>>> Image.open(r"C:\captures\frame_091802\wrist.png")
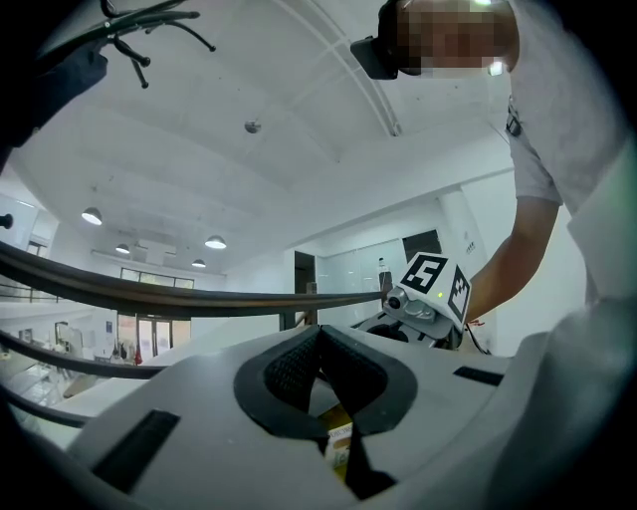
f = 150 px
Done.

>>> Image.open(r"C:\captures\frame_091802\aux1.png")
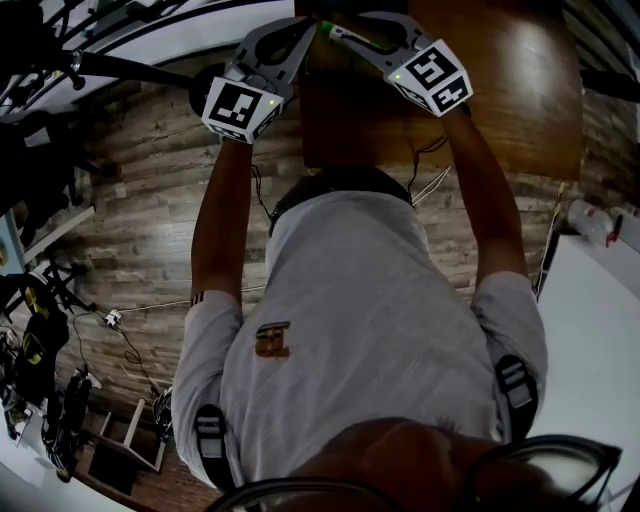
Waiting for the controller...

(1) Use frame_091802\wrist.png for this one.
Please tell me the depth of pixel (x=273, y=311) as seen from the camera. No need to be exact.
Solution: 2 feet
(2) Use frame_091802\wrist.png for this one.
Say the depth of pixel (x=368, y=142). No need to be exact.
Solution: 10 feet
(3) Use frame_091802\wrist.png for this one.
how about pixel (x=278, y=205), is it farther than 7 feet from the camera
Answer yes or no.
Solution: yes
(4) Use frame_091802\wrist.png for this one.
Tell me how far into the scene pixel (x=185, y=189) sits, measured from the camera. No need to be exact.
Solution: 11 feet
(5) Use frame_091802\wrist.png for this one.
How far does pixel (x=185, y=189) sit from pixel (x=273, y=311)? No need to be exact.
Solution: 17 feet
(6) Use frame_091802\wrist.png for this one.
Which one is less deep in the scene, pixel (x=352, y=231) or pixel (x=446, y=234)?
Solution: pixel (x=446, y=234)
